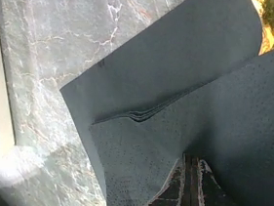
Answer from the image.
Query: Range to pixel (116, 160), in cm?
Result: about 20.0 centimetres
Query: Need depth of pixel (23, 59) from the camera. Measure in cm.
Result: about 26.7 centimetres
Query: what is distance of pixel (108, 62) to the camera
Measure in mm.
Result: about 181 millimetres
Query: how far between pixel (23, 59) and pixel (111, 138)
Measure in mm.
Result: about 103 millimetres
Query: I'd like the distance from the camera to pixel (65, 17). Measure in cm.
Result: about 20.3 centimetres
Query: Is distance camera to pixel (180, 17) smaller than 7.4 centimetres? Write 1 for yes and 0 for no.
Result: 0
